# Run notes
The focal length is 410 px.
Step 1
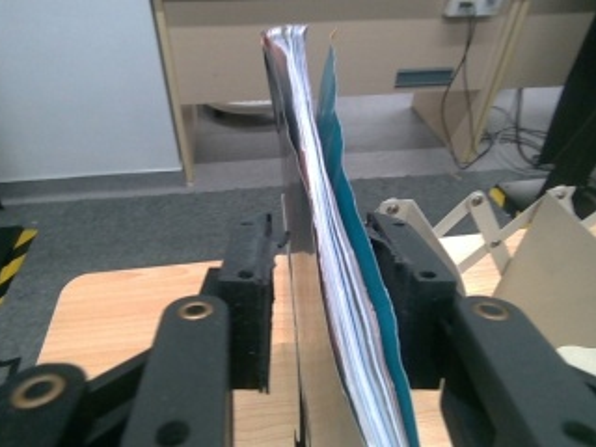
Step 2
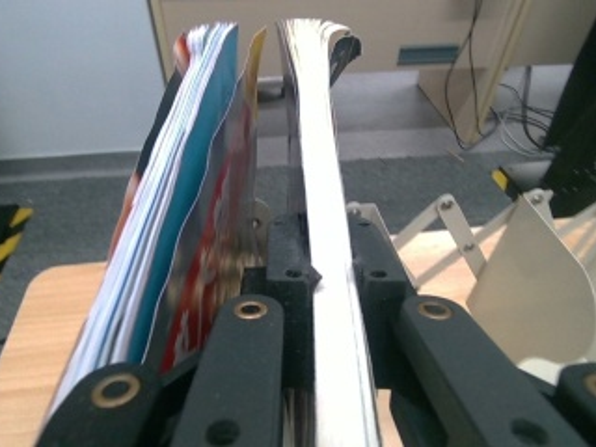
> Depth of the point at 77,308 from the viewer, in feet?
The camera is 1.3 feet from the point at 77,308.
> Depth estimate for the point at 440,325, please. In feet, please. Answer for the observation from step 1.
Roughly 0.3 feet from the viewpoint.
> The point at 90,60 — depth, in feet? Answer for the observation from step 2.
Depth: 4.2 feet.
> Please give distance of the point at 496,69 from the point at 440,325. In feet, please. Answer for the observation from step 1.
Close to 5.6 feet.
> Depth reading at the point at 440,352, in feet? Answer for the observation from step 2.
Somewhere near 0.2 feet.
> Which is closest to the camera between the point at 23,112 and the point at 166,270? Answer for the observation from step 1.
The point at 166,270 is closer.
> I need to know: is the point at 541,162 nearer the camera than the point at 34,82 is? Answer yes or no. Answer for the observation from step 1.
No.
